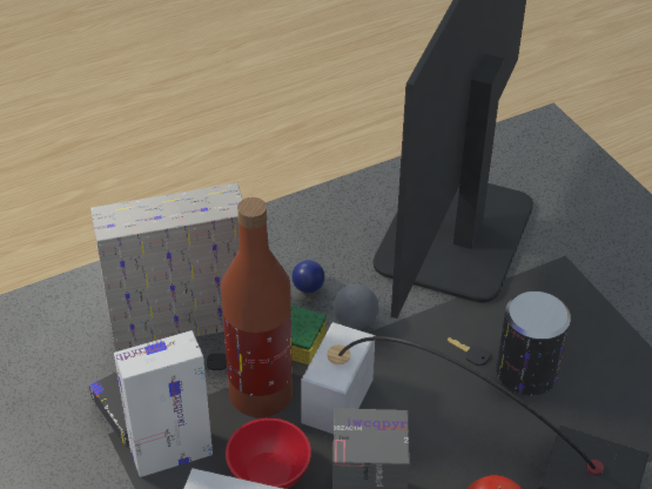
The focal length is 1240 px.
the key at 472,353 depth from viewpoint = 1.52 m
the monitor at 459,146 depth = 1.51 m
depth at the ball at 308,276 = 1.57 m
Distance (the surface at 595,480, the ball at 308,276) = 0.44 m
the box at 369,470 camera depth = 1.26 m
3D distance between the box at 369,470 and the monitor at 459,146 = 0.45 m
